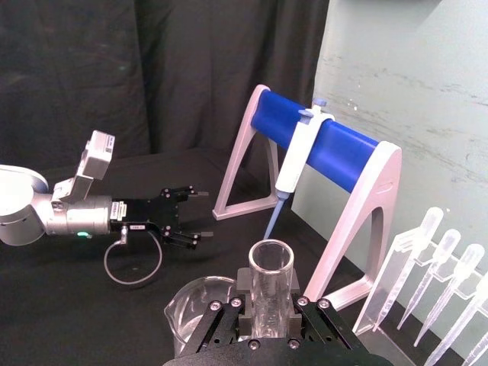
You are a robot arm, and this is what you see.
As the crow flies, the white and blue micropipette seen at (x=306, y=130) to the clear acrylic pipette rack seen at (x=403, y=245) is 7.2 in.
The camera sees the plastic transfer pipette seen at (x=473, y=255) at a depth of 11.0 in.
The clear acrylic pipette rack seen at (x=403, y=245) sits 13.1 in from the camera.
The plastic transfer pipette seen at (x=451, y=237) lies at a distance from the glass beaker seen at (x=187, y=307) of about 11.3 in.
